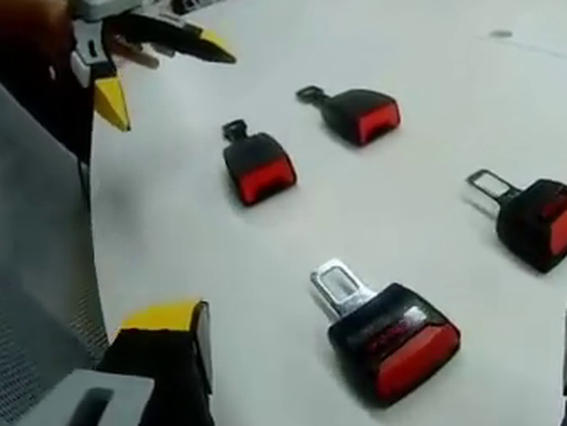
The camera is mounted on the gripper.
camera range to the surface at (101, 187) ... 40.4 cm
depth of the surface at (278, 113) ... 42.0 cm
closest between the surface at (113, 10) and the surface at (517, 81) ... the surface at (113, 10)
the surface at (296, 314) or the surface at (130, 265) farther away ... the surface at (130, 265)
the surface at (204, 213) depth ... 30.9 cm
